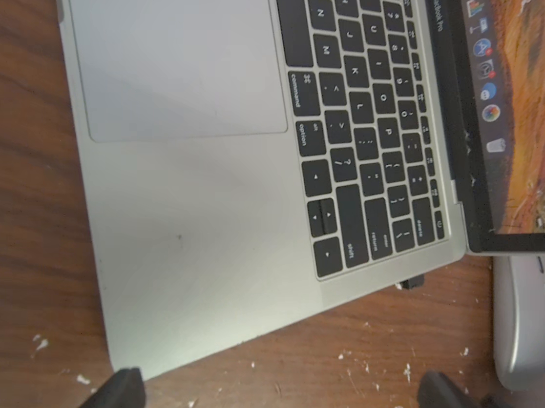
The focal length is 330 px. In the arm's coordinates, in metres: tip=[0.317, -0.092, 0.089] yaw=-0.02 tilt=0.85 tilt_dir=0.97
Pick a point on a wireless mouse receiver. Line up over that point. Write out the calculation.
Wireless mouse receiver: at (412, 282)
Spot straight below the gripper: (207, 332)
Gap right in the image ≈ 0.142 m
Gap up in the image ≈ 0.015 m
Image right, in the arm's axes = (cos(yaw), sin(yaw)) = (cos(-0.02), sin(-0.02)) = (1.000, -0.020)
Image up, in the arm's axes = (-sin(yaw), cos(yaw)) = (0.020, 1.000)
Move = gap right × image right + gap up × image up = 0.142 × (1.000, -0.020) + 0.015 × (0.020, 1.000) = (0.142, 0.012) m
Goal = tip + move = (0.317, -0.092) + (0.142, 0.012) = (0.459, -0.080) m
Distance to move = √(0.142² + 0.012²) = 0.143 m
Lined up before the move (within 0.02 m)? 0.143 ≥ 0.02, so no
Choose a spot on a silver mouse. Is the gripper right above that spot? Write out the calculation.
Silver mouse: at (524, 319)
Spot straight below the gripper: (207, 332)
Gap right in the image ≈ 0.230 m
Gap up in the image ≈ -0.011 m (as if seen from straight overhead; perspective puts the point's pixel above the landing spot)
Image right, in the arm's axes = (cos(yaw), sin(yaw)) = (cos(-0.02), sin(-0.02)) = (1.000, -0.020)
Image up, in the arm's axes = (-sin(yaw), cos(yaw)) = (0.020, 1.000)
Move = gap right × image right + gap up × image up = 0.230 × (1.000, -0.020) + (-0.011) × (0.020, 1.000) = (0.230, -0.016) m
Goal = tip + move = (0.317, -0.092) + (0.230, -0.016) = (0.547, -0.108) m
Distance to move = √(0.230² + (-0.016)²) = 0.231 m
Lined up (within 0.02 m)? 0.231 ≥ 0.02, so no
